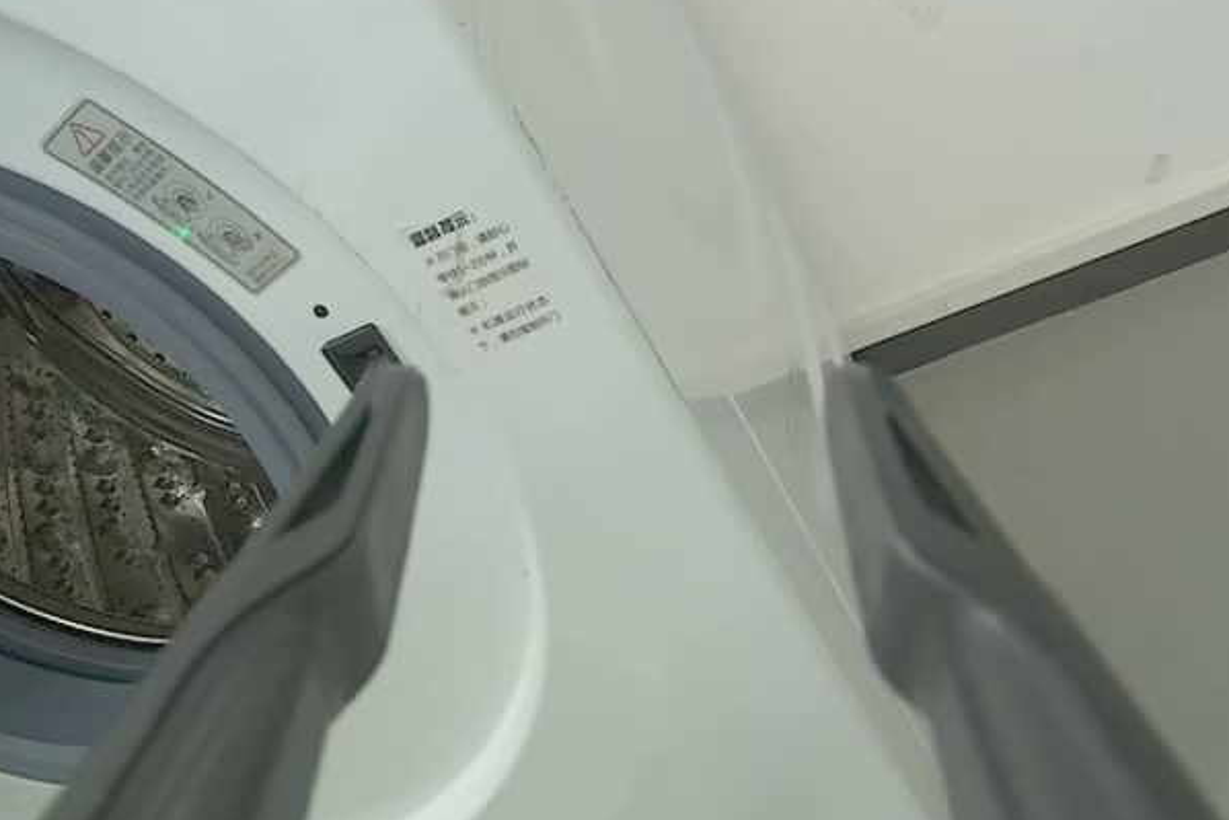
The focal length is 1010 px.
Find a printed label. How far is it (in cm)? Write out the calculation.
Location: (93, 142)
Edge pixels: (64, 122), (283, 271)
Apparent size = sqrt((283 - 64)**2 + (271 - 122)**2) = 265 px
Actual size ~ 8.3 cm
Distance from the camera = focal length * actual size / apparent size = 1010 * 8.3 / 265 = 31.6 cm
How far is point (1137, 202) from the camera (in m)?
0.919
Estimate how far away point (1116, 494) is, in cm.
77.7
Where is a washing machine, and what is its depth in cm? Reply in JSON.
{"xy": [3, 50], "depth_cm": 31.1}
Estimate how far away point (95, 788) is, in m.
0.065
